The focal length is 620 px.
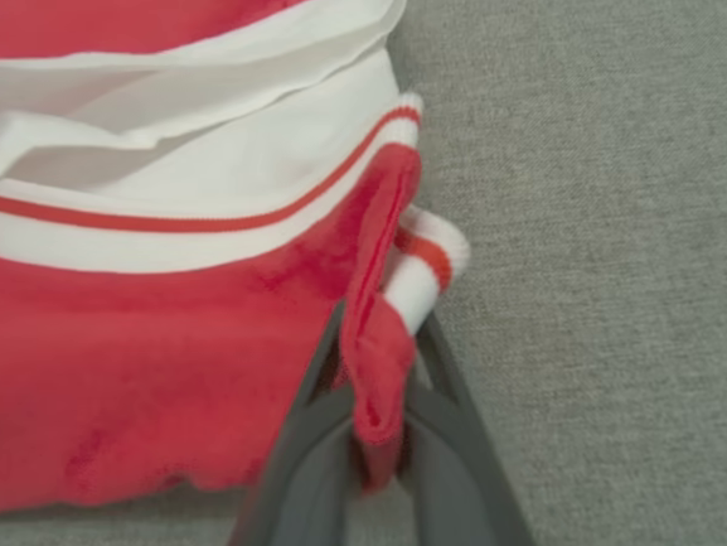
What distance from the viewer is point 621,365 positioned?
0.424 ft

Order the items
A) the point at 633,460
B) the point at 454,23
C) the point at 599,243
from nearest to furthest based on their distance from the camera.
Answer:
1. the point at 633,460
2. the point at 599,243
3. the point at 454,23

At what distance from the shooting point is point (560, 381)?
5.07 inches

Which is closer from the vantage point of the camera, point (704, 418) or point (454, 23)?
point (704, 418)

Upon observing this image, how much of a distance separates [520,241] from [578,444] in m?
0.05

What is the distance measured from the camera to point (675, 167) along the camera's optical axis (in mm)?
154

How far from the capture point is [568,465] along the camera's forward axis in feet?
0.39

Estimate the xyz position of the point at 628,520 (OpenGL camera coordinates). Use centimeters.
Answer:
(4.8, -4.5, -11.4)

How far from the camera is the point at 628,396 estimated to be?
0.412ft

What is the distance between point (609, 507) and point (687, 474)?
1.6 centimetres

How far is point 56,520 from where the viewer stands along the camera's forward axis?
0.422 feet

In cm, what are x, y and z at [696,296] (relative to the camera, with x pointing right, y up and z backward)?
(7.2, -0.5, -13.5)

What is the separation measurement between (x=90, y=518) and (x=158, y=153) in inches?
3.45

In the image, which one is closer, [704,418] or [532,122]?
[704,418]

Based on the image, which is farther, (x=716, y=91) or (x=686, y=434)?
(x=716, y=91)

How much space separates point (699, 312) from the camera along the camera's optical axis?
5.24 inches

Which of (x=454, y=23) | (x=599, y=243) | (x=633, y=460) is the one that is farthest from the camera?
(x=454, y=23)

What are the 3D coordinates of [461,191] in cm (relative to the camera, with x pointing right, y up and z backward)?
(2.5, 2.1, -15.8)

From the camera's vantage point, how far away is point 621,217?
0.485 feet

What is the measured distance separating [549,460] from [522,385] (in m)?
0.02

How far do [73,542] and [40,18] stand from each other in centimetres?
16.8

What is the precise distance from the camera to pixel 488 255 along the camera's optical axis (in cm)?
14.6
